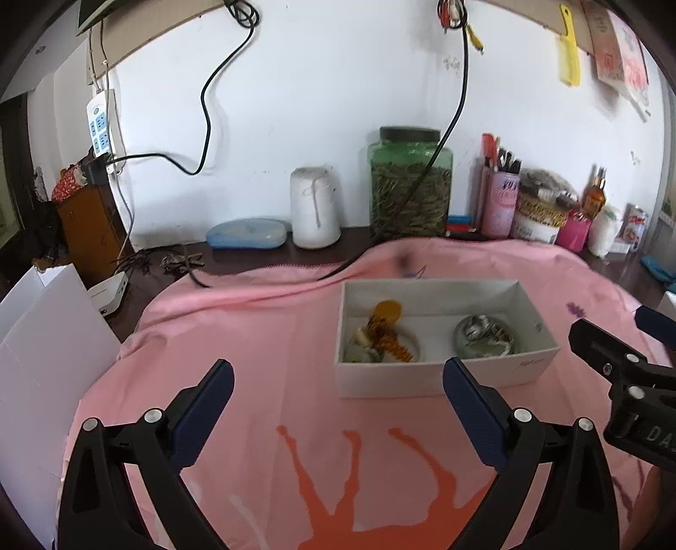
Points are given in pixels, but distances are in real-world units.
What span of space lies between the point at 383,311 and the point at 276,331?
0.108 meters

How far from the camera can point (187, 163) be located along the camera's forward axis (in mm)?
363

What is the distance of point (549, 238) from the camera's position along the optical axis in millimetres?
327

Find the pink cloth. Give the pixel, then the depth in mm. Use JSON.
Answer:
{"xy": [262, 330], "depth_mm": 257}

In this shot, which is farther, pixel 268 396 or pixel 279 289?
pixel 279 289

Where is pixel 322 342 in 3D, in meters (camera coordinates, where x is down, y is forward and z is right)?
(0.051, 0.242, -0.015)

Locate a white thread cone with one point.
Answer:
(314, 207)

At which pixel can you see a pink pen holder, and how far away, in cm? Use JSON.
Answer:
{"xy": [500, 198], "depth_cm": 33.1}

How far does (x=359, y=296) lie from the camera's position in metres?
0.247

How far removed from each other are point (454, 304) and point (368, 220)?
242mm

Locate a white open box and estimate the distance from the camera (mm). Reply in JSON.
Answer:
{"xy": [436, 373], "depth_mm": 167}

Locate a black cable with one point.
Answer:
(350, 262)

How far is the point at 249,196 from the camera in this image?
411 mm

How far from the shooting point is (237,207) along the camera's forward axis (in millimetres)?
423

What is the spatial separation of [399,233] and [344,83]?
0.244 metres

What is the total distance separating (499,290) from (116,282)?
22.41 inches

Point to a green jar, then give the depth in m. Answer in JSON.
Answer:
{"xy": [408, 181], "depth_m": 0.311}

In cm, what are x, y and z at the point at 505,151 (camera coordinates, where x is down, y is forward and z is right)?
(-22.7, 32.3, 27.8)

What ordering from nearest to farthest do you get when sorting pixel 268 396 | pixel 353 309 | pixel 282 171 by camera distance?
pixel 268 396, pixel 353 309, pixel 282 171

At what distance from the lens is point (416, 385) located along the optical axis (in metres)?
0.177

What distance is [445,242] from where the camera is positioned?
33.4 cm

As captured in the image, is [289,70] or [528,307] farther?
[289,70]

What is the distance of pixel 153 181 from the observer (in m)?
0.380
